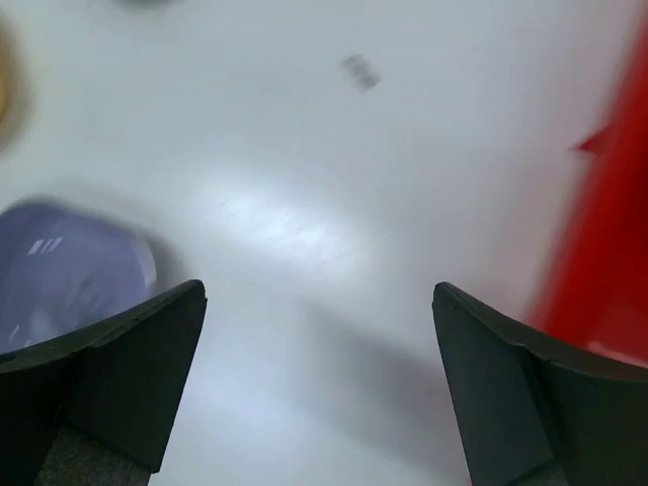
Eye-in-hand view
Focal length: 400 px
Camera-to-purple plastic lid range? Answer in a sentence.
From where the picture was taken, the purple plastic lid is about 0.31 m away.
